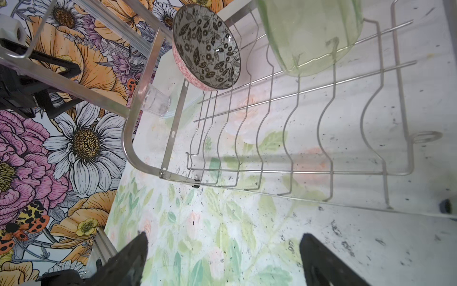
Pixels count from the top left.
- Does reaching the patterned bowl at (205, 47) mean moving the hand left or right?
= left
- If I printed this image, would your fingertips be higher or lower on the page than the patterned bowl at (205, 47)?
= lower
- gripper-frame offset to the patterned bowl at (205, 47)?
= 1.1 inches left / 4.5 inches up / 10.5 inches forward
